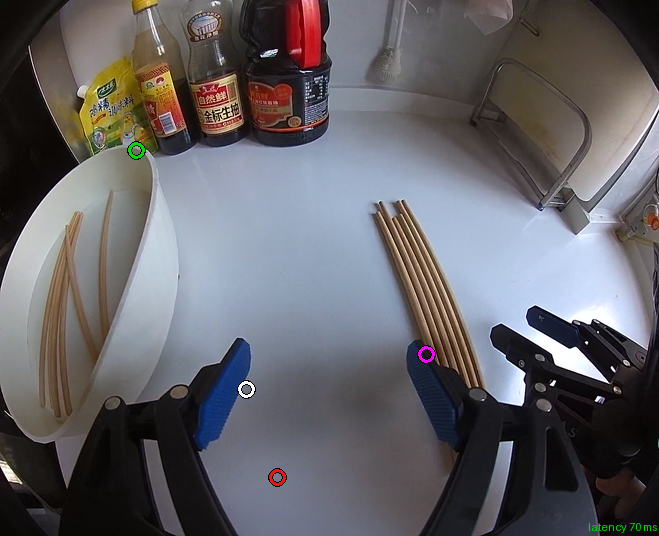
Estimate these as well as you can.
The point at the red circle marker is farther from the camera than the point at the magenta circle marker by 3.0cm.
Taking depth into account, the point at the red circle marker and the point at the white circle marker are 6.9cm apart.
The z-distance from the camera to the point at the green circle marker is 16.0cm.
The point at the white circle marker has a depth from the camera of 15.9cm.
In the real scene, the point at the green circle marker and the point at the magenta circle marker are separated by 27.3cm, point to point.
